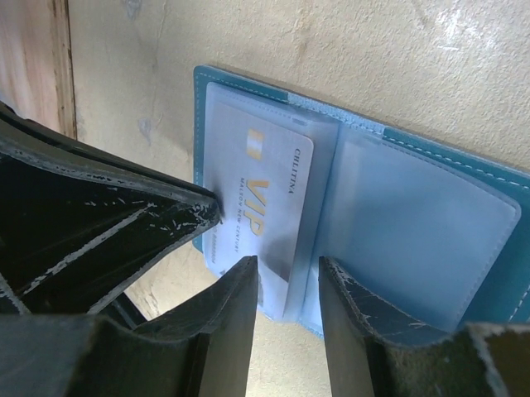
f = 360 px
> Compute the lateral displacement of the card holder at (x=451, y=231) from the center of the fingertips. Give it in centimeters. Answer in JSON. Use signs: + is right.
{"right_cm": 5.0}
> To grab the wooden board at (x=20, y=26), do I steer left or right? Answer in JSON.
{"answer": "left"}
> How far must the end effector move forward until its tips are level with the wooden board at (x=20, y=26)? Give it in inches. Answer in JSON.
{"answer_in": 8.5}
